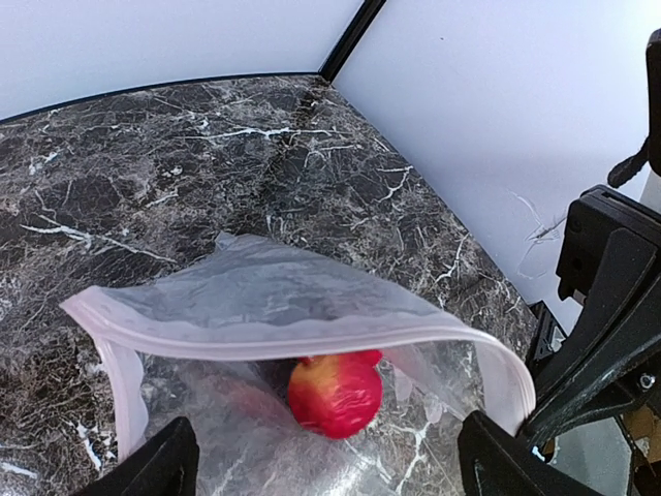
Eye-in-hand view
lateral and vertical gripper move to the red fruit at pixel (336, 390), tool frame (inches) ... right: 0.3, then down: 4.3
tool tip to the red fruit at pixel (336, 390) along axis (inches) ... 4.8
